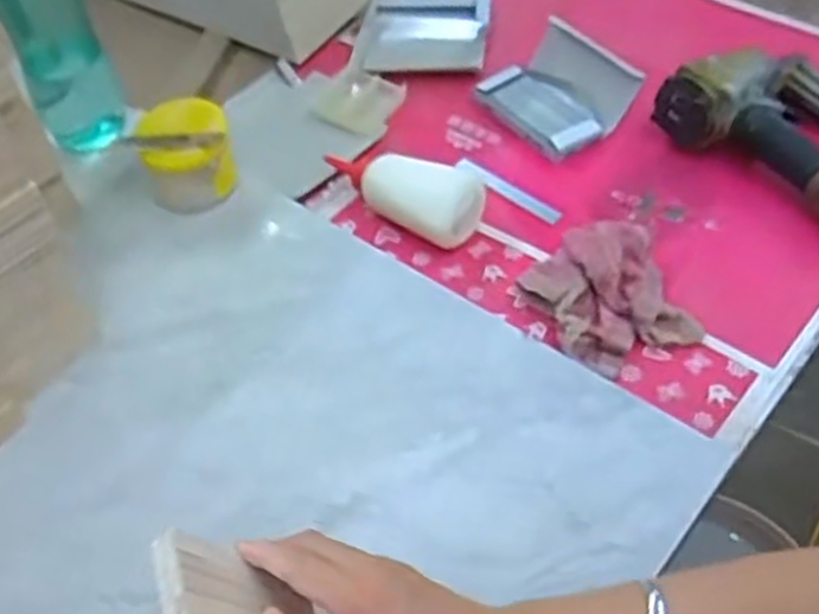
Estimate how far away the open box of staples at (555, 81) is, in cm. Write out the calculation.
Edges: (509, 66), (604, 137)
True span ≈ 11.0 cm
Span in the image = sqrt((604 - 509)^2 + (137 - 66)^2) = 119 px
Focal length ≈ 850 px
Depth = focal length * true span / span in the image = 850 * 11.0 / 119 = 78.6 cm
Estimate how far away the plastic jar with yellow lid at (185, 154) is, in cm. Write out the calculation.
Edges: (185, 96), (185, 213)
True span ≈ 10.1 cm
Span in the image = 213 - 96 = 117 px
Depth = focal length * true span / span in the image = 850 * 10.1 / 117 = 73.4 cm
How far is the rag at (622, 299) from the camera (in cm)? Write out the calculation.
Edges: (600, 220), (670, 347)
True span ≈ 11.0 cm
Span in the image = sqrt((670 - 600)^2 + (347 - 220)^2) = 145 px
Depth = focal length * true span / span in the image = 850 * 11.0 / 145 = 64.5 cm
